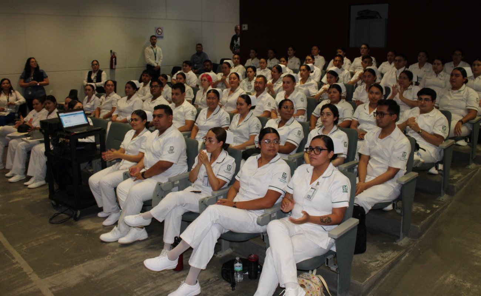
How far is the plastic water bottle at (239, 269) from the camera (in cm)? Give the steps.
Opposite edges: (238, 256), (238, 282)
Real span ≈ 20.4 cm
Span in pixels = 282 - 256 = 26 px
Focal length ≈ 410 px
Depth = focal length · real span / span in pixels = 410 · 20.4 / 26 = 321.7 cm
